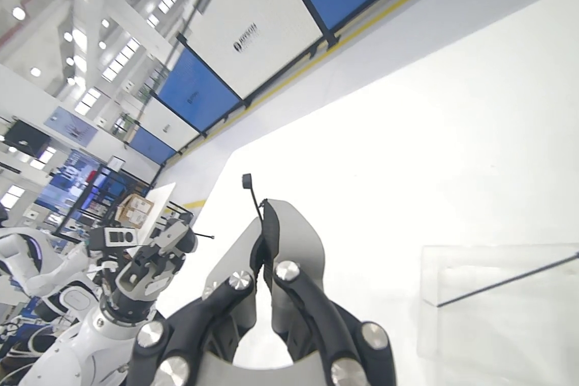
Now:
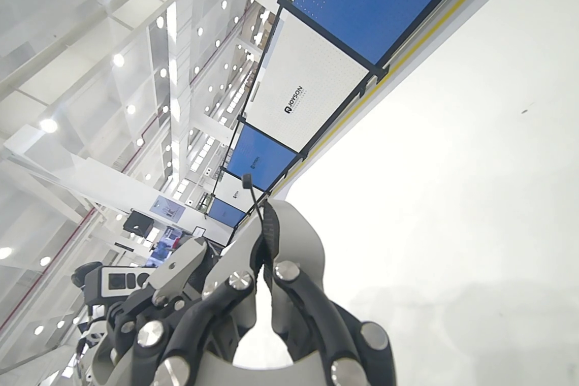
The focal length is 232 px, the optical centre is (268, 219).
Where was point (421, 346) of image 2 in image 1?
hidden
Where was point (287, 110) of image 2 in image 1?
[237, 47]
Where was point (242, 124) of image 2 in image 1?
[182, 46]
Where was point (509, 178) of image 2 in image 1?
[343, 211]
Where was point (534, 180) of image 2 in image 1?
[348, 216]
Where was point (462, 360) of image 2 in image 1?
hidden
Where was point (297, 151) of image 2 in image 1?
[241, 97]
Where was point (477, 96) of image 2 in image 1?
[350, 154]
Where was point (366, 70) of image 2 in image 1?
[320, 32]
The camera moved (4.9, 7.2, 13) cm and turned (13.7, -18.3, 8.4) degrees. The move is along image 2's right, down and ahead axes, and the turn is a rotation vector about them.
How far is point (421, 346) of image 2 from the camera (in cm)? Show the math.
In image 1: hidden, so can't triangulate
Depth ≈ 16.6 cm
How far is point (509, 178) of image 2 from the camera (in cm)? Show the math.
In image 1: (343, 211)
Lens distortion: small
Without the rotation = (343, 211) rotated by (-13.7, 18.3, -8.4) degrees = (442, 252)
Disparity in y = 252 - 178 = 74 px
Pixels from centre = 252 - 219 = 33 px
Depth = (focal length × move down - pixels from centre × move ahead) / disparity = (232 × 7.2 - 33 × 13) / 74 = (1670.4 - 429) / 74 = 1241.4 / 74 = 16.8 cm
